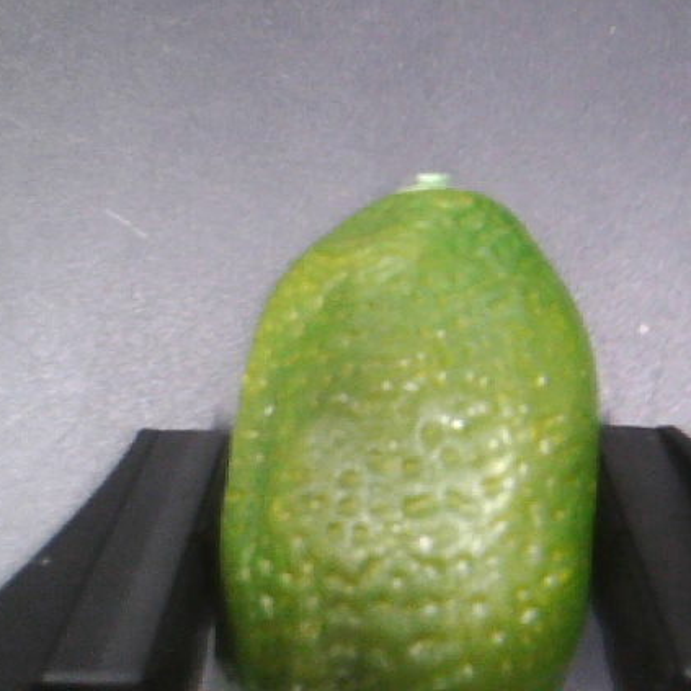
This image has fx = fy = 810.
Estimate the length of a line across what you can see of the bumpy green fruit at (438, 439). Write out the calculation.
Actual size ≈ 4.6 cm
Edge pixels: (234, 439), (597, 439)
Apparent size = 597 − 234 = 363 px
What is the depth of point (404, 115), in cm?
13.8
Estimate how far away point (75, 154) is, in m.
0.136
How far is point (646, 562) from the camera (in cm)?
8.7
